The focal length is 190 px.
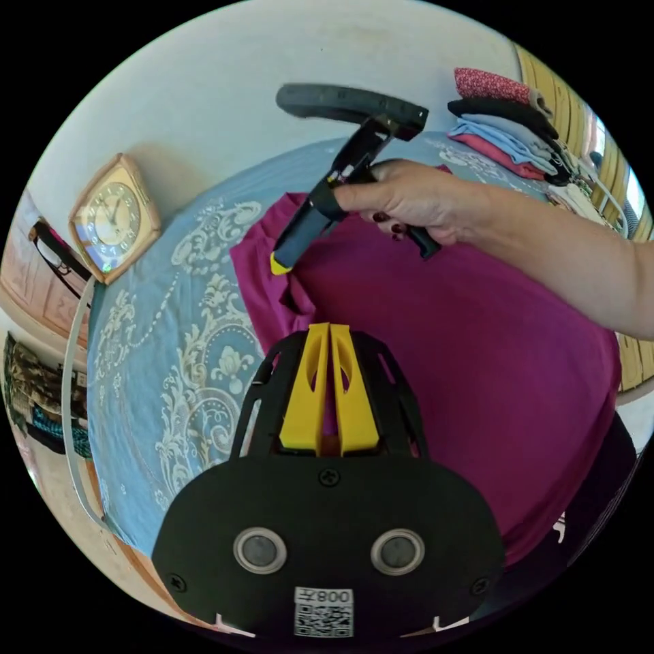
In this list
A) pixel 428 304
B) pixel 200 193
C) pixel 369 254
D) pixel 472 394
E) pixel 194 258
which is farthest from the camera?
pixel 200 193

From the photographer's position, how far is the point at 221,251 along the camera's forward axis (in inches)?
12.99

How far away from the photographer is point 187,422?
20.6 cm

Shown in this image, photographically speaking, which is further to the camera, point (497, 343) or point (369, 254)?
point (369, 254)

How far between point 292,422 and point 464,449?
202 millimetres

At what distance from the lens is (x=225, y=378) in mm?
225

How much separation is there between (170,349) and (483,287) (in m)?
0.500

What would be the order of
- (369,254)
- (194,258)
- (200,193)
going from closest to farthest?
(369,254), (194,258), (200,193)

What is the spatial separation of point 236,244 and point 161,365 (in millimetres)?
267

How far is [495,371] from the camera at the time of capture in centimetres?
17.5

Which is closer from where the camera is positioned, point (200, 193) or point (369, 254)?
point (369, 254)

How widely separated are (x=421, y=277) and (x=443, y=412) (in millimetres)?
171

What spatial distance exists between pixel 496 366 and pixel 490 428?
2.88 inches

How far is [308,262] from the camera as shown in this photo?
0.871 ft

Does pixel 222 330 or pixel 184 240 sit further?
pixel 184 240

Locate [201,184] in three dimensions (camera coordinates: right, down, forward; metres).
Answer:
(-0.476, -0.550, 0.474)

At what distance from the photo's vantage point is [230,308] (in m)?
0.267

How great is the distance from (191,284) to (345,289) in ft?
0.980

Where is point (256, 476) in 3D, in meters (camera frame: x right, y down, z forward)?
(-0.022, 0.043, 0.045)

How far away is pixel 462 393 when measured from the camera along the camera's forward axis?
176 millimetres

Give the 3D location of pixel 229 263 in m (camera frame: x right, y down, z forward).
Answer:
(-0.185, -0.128, 0.308)

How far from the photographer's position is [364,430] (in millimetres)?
66

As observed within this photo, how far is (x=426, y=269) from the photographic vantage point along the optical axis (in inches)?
9.39
